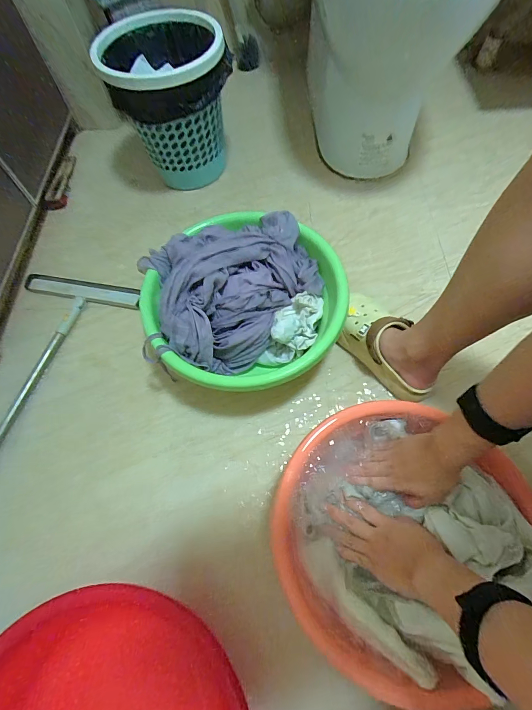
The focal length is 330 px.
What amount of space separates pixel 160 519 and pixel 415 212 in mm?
867

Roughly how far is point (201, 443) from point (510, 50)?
3.945 ft

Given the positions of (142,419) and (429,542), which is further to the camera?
(142,419)

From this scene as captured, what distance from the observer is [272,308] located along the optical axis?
0.61 metres

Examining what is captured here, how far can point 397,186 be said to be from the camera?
0.83m

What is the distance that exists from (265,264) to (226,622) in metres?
0.59

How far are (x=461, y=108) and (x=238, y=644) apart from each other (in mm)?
1312

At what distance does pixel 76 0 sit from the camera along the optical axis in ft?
2.33

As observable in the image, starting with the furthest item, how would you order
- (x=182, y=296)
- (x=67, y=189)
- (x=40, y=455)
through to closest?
1. (x=67, y=189)
2. (x=40, y=455)
3. (x=182, y=296)

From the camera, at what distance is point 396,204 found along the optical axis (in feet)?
2.67

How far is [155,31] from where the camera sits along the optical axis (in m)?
0.75

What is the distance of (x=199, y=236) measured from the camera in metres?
0.62

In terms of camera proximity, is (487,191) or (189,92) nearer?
(189,92)

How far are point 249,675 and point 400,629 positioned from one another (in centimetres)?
24.4

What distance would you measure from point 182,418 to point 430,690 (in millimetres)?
504

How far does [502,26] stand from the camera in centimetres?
78.7

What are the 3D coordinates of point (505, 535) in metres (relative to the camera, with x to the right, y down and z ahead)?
(0.274, 0.206, 0.376)

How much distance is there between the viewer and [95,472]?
24.15 inches

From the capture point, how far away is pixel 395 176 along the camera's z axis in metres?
0.84

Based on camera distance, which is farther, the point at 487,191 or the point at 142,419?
the point at 487,191

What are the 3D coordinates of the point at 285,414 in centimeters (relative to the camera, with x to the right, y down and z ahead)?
(3.7, 11.2, 61.8)

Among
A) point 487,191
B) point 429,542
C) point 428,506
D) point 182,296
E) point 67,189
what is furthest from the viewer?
point 67,189

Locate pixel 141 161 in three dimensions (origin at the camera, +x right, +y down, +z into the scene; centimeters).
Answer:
(-29.9, -46.2, 78.4)
